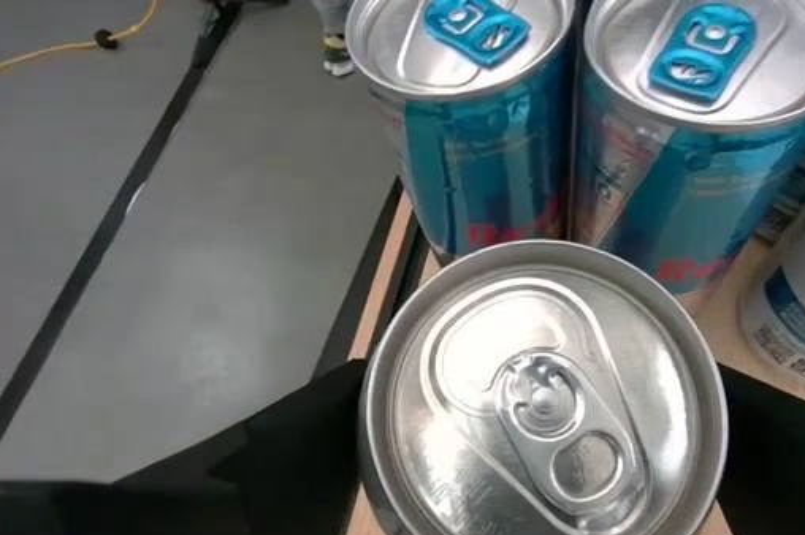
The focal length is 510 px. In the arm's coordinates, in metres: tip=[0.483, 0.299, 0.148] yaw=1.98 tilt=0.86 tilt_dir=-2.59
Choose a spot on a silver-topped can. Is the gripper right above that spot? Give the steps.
Silver-topped can: at (463, 60)
Spot straight below the gripper: (521, 379)
Offset right in the picture ≈ -0.006 m
Offset up in the picture ≈ 0.058 m
Picture right, in the arm's axes = (cos(yaw), sin(yaw)) = (cos(1.98), sin(1.98)) = (-0.398, 0.917)
Picture up, in the arm's axes = (-sin(yaw), cos(yaw)) = (-0.917, -0.398)
Move = offset right * picture right + offset up * picture up = -0.006 * (-0.398, 0.917) + 0.058 * (-0.917, -0.398) = (-0.051, -0.029) m
Target = tip + move = (0.483, 0.299) + (-0.051, -0.029) = (0.432, 0.270) m
Length of the move = sqrt((-0.051)^2 + (-0.029)^2) = 0.059 m
Lined up (within 0.02 m)? 0.059 >= 0.02, so no
